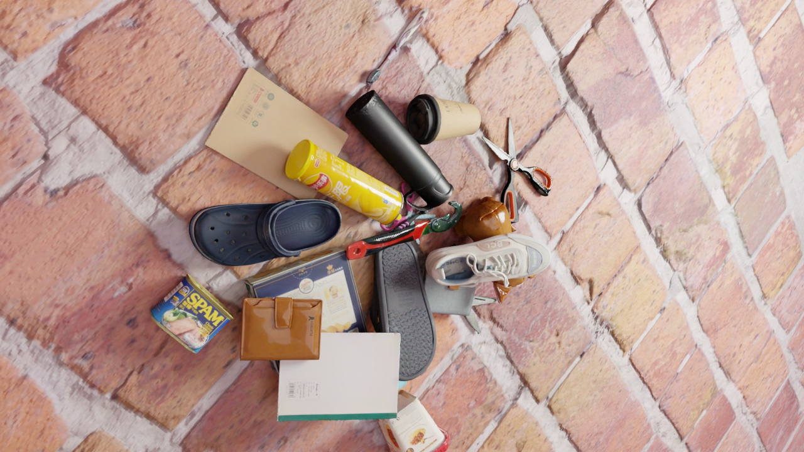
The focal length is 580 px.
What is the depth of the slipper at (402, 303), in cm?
110.2
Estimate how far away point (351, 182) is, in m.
0.971
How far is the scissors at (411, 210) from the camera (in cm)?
112.1
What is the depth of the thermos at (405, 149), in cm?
105.4
